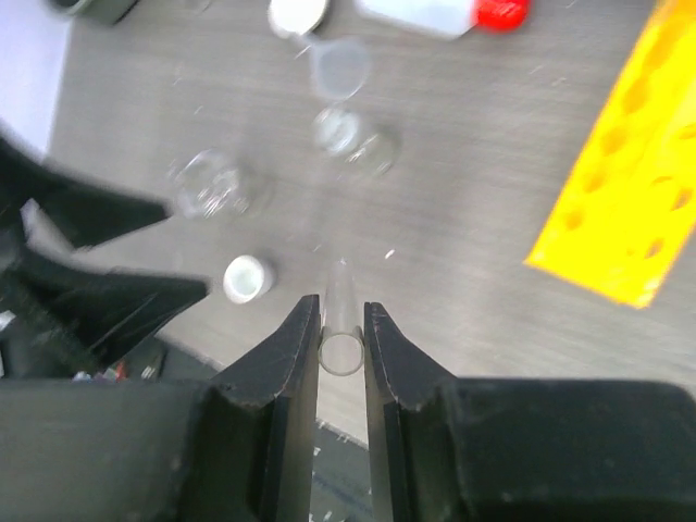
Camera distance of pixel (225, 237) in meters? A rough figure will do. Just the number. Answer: 0.50
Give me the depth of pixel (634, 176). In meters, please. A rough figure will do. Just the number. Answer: 0.25
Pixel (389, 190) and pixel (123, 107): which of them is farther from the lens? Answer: pixel (123, 107)
